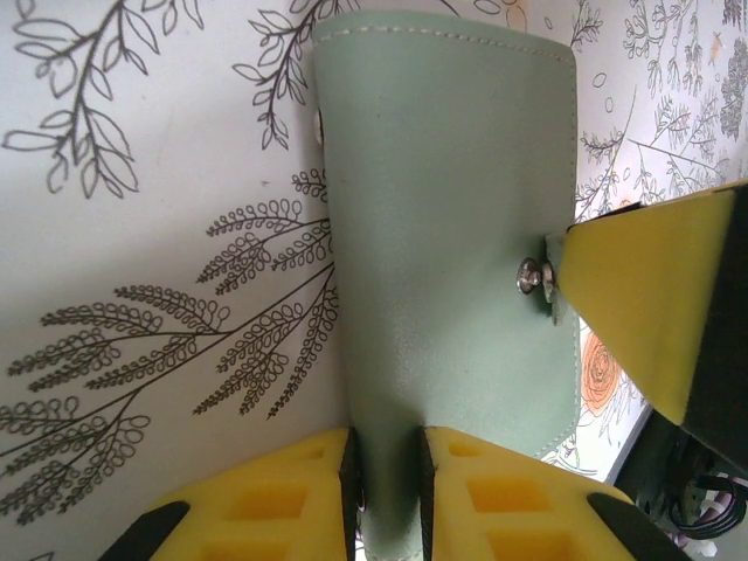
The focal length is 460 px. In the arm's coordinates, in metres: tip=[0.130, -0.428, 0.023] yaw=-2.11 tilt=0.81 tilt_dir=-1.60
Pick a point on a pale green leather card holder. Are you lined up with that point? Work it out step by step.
Pale green leather card holder: pixel (450, 111)
Where the gripper would land, going straight down: (386, 447)
Error right in the image ≈ 0.008 m
Error up in the image ≈ 0.067 m
Image right, in the arm's axes = (cos(yaw), sin(yaw)) = (cos(-2.11), sin(-2.11)) = (-0.513, -0.858)
Image up, in the arm's axes = (-sin(yaw), cos(yaw)) = (0.858, -0.513)
Move = error right * image right + error up * image up = 0.008 * (-0.513, -0.858) + 0.067 * (0.858, -0.513) = (0.053, -0.041) m
Goal = tip + move = (0.130, -0.428) + (0.053, -0.041) = (0.183, -0.469) m
Length of the move = sqrt(0.053^2 + (-0.041)^2) = 0.067 m
Lined up (within 0.02 m)? 0.067 >= 0.02, so no
